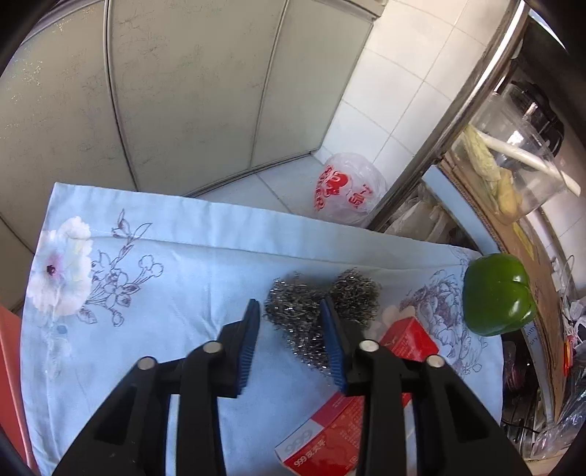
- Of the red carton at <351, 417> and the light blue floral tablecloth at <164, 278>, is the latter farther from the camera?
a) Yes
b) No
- a
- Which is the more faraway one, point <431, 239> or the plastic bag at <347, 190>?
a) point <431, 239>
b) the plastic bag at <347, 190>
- b
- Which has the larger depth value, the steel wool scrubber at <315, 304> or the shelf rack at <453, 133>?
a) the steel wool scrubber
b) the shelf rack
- b
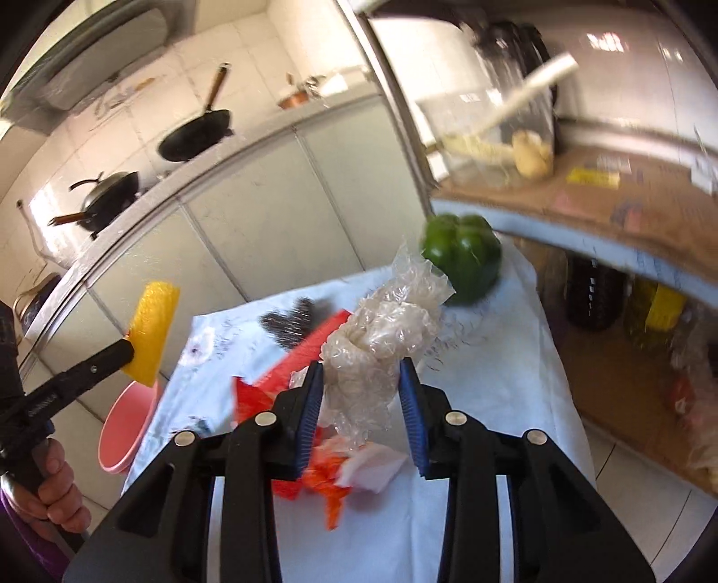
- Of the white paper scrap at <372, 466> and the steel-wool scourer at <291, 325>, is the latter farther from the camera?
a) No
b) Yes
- b
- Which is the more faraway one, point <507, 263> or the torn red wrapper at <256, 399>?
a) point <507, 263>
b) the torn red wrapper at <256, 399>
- a
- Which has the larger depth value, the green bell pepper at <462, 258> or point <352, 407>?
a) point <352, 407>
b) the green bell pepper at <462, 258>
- b
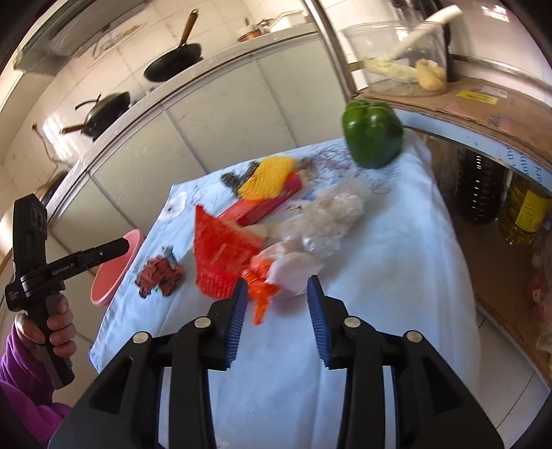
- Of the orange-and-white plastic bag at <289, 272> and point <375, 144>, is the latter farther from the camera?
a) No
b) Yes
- b
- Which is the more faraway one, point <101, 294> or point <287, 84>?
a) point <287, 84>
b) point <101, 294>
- a
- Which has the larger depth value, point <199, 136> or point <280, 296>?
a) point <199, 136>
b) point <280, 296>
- a
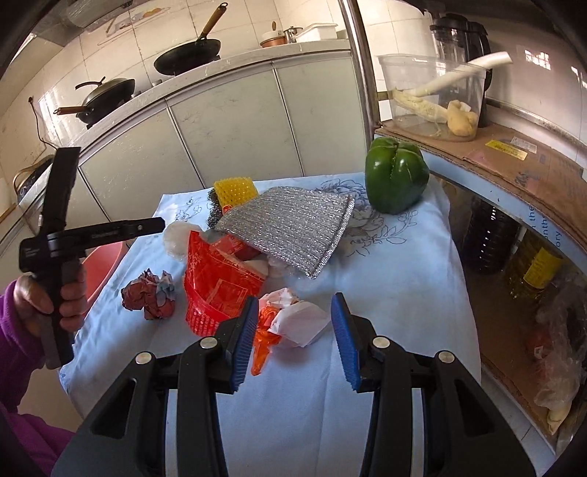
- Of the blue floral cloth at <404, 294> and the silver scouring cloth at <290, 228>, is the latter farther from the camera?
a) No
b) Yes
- b
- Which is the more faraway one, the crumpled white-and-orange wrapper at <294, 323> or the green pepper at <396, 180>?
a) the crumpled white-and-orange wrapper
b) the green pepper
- b
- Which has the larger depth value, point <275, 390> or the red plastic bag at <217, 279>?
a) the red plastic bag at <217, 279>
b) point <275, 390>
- a
